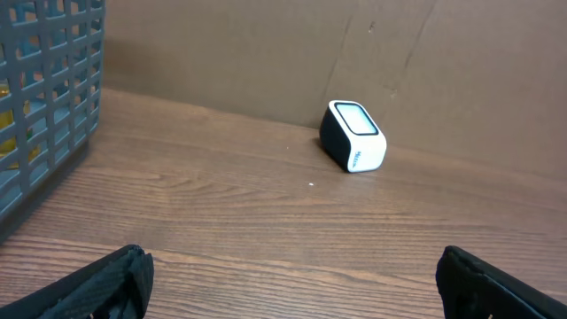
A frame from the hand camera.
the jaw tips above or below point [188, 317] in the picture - above
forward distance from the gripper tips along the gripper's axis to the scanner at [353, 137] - 15.1 in
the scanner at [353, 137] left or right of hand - right
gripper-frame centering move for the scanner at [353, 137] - right: 4.5 in and down: 4.2 in
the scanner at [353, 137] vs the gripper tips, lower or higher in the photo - higher
